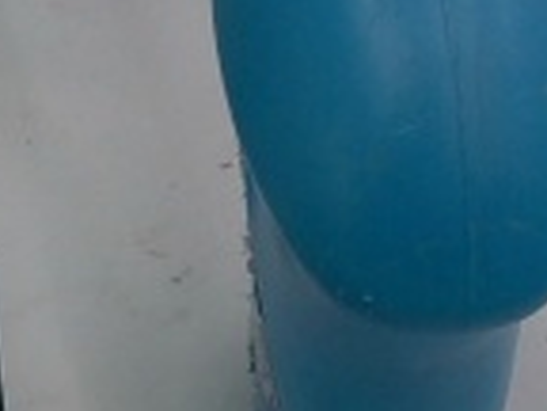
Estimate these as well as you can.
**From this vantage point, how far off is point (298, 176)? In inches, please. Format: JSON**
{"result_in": 4.1}

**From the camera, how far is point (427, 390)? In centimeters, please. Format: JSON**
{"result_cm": 13.3}

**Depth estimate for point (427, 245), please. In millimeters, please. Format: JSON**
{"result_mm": 100}

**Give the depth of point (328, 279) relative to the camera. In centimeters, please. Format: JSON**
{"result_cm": 10.5}

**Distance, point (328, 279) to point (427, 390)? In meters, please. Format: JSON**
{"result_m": 0.039}

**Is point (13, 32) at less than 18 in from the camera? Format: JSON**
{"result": true}

